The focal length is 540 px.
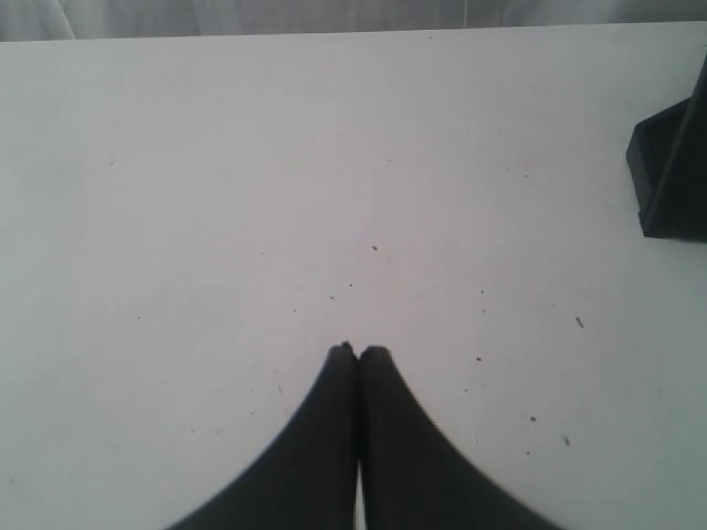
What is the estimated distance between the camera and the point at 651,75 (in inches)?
21.48

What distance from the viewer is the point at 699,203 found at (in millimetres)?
369

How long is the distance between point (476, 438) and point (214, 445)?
133 mm

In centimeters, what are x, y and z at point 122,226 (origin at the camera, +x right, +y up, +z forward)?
(-17.8, 1.1, 42.4)

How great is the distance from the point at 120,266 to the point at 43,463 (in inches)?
5.83

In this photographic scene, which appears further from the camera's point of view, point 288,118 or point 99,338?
point 288,118

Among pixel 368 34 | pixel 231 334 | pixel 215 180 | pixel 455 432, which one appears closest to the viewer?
pixel 455 432

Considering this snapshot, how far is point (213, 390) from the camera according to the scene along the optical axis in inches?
12.07

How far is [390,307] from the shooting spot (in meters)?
0.348

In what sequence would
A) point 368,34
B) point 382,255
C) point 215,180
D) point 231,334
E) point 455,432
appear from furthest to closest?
point 368,34, point 215,180, point 382,255, point 231,334, point 455,432

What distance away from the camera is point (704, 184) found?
36.1 cm

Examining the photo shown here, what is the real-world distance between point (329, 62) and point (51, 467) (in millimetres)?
474

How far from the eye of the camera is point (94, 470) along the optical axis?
0.272 metres

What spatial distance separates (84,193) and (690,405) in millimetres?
454

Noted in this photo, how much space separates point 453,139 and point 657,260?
0.195 meters

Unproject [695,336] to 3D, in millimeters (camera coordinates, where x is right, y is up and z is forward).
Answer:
(201, -56, 321)

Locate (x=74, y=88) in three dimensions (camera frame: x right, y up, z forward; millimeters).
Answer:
(-301, 165, 598)

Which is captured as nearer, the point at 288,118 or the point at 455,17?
the point at 288,118

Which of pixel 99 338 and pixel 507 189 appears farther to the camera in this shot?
pixel 507 189

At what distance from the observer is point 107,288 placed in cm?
37.4

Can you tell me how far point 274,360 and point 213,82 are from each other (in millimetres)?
378

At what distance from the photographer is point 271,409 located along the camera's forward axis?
0.967ft

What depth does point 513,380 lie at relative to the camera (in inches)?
11.90
